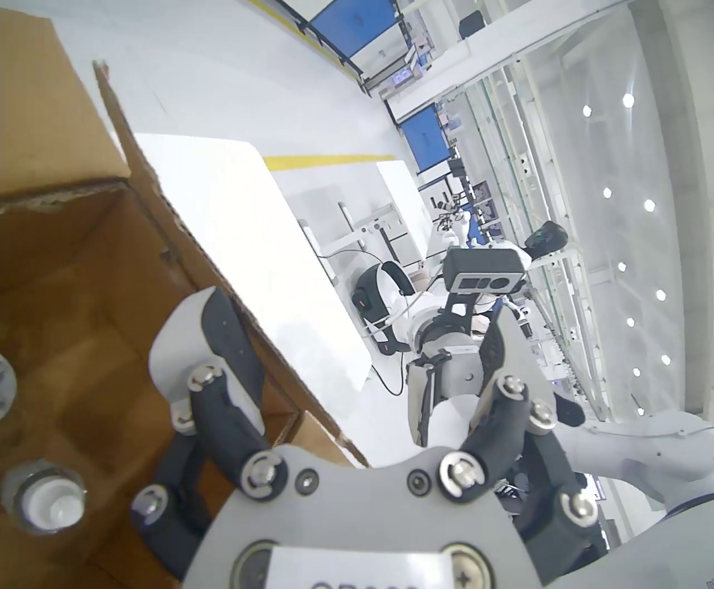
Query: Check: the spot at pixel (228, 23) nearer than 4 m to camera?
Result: Yep
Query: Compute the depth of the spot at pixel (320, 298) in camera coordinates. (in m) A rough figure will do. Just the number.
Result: 0.6
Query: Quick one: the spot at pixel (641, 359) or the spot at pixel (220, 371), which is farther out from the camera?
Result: spot at pixel (641, 359)
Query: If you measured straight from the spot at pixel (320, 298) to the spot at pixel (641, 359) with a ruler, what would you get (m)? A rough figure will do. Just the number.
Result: 7.9
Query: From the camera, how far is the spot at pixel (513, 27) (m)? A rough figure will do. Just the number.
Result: 3.8
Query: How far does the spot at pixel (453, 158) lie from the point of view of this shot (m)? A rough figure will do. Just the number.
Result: 5.2
